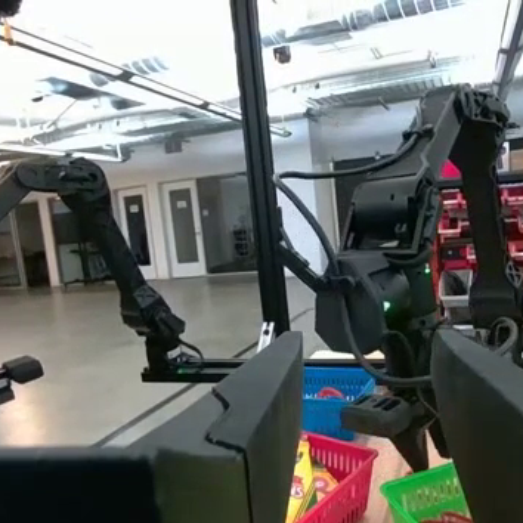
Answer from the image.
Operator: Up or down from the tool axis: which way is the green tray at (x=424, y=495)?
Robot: down
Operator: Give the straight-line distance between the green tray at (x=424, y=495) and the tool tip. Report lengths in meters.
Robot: 0.336 metres
